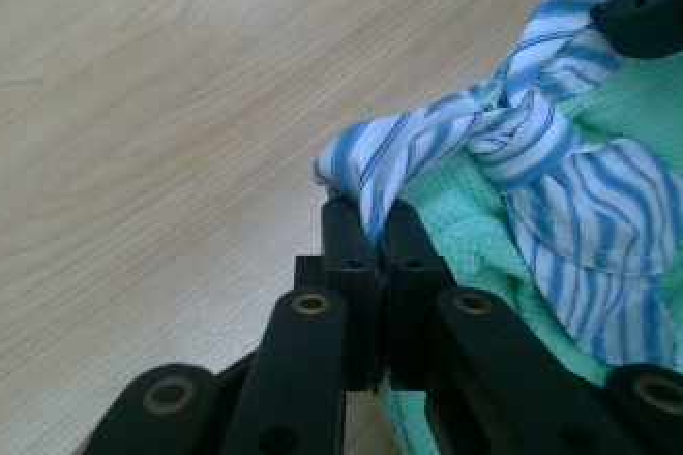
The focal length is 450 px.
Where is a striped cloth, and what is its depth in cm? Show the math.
Position in the image: (595, 197)
Edges: (480, 83), (673, 365)
Apparent size = √((673 - 480)² + (365 - 83)²) = 342 px
Actual size ≈ 8.6 cm
Distance = focal length · actual size / apparent size = 450 · 8.6 / 342 = 11.3 cm
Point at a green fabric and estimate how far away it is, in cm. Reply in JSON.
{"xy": [657, 106], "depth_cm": 12.0}
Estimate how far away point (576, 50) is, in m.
0.109
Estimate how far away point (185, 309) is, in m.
0.151
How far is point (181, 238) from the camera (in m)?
0.159
